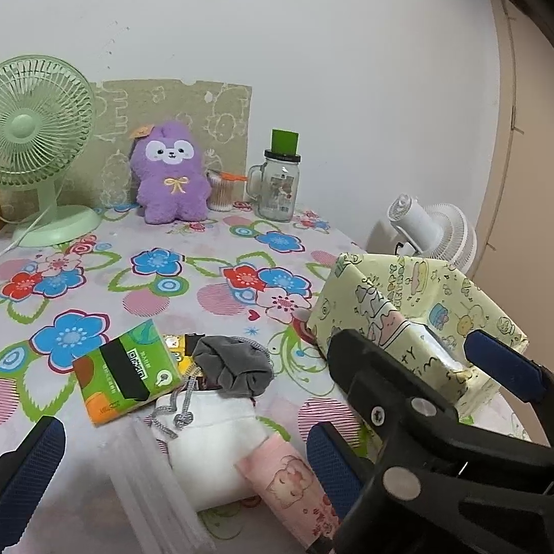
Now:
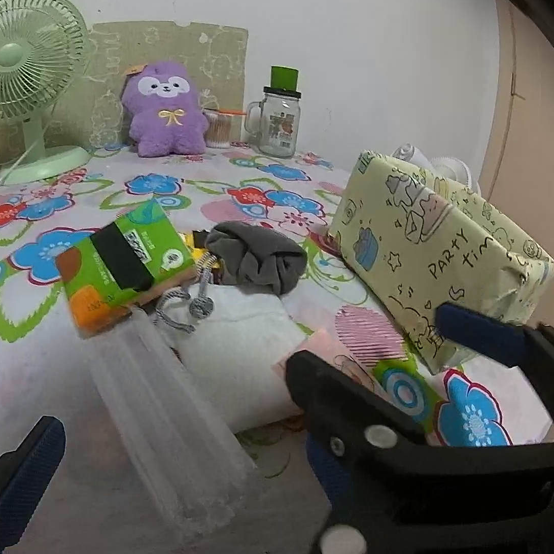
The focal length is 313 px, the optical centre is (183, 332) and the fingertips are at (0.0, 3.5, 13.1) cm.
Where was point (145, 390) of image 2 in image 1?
[141, 476]
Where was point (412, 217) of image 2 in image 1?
[373, 328]
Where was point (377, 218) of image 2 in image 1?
[346, 321]
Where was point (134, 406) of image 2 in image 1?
[133, 488]
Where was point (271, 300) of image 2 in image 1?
[243, 403]
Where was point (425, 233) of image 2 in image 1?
[382, 344]
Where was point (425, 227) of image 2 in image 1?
[383, 339]
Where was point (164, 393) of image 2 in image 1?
[153, 480]
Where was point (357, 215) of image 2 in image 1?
[331, 314]
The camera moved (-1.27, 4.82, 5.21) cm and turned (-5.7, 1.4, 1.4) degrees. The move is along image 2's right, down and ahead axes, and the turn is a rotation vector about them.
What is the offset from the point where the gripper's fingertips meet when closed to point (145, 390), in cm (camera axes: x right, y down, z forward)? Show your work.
In image 1: (141, 476)
Lens distortion: too large to triangulate
Estimated depth ≈ 13.6 cm
Right of the camera = (x - centre x) × depth / focal length = (145 - 183) × 13.6 / 313 = -1.7 cm
Down from the camera = (y - centre y) × depth / focal length = (390 - 332) × 13.6 / 313 = 2.5 cm
Offset = (right, down, depth) - fingertips = (-1.7, 2.5, 13.6) - (0.0, 3.5, 13.1) = (-1.7, -1.0, 0.5) cm
Between the fingers? maybe
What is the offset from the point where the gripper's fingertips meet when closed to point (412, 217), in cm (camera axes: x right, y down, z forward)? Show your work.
In image 1: (373, 328)
Lens distortion: too large to triangulate
Estimated depth ≈ 15.4 cm
Right of the camera ≈ 15.0 cm
Down from the camera ≈ -7.5 cm
Offset = (right, down, depth) - fingertips = (15.0, -7.5, 15.4) - (0.0, 3.5, 13.1) = (15.0, -11.0, 2.3) cm
Between the fingers? no
